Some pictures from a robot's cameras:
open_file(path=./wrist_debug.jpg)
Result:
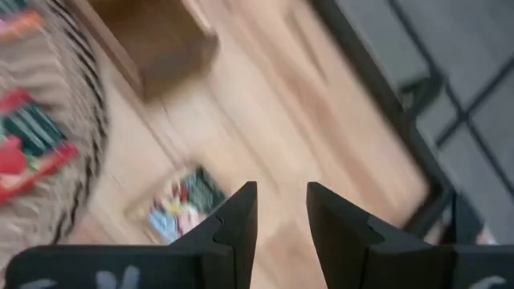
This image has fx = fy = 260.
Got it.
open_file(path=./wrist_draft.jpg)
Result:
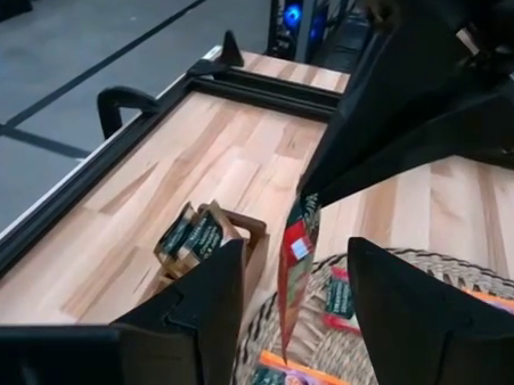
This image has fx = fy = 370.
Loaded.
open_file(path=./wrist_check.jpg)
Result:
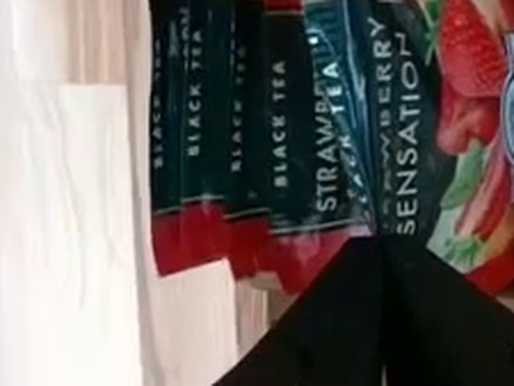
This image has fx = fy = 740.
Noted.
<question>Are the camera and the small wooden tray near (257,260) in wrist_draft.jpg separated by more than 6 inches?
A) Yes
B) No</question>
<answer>A) Yes</answer>
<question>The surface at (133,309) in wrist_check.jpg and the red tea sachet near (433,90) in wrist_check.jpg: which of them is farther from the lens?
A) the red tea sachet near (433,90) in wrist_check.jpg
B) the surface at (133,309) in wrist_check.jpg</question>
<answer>B) the surface at (133,309) in wrist_check.jpg</answer>
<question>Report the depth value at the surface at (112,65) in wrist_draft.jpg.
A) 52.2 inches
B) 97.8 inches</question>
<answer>B) 97.8 inches</answer>
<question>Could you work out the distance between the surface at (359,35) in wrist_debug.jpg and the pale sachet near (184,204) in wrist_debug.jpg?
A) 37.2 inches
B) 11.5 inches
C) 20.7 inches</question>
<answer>B) 11.5 inches</answer>
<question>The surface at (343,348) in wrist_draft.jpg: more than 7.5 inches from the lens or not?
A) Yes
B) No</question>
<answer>A) Yes</answer>
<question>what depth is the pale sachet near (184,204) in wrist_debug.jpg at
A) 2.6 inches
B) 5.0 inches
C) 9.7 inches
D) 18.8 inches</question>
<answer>C) 9.7 inches</answer>
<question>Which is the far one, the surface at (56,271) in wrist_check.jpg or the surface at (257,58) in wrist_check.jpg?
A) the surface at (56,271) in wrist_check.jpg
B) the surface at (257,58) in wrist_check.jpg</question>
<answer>A) the surface at (56,271) in wrist_check.jpg</answer>
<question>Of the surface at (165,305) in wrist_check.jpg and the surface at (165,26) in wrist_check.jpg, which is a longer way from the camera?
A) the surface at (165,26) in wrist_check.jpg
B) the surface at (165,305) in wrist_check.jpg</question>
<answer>B) the surface at (165,305) in wrist_check.jpg</answer>
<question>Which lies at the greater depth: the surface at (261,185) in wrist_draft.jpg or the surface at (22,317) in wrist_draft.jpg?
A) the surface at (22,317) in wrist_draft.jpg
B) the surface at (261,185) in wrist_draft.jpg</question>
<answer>B) the surface at (261,185) in wrist_draft.jpg</answer>
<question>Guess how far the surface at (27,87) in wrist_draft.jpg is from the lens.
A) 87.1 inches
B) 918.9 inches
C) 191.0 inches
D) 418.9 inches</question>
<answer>A) 87.1 inches</answer>
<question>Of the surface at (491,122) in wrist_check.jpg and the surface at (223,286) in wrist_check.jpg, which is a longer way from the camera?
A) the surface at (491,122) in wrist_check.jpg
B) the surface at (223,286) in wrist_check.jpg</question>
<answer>B) the surface at (223,286) in wrist_check.jpg</answer>
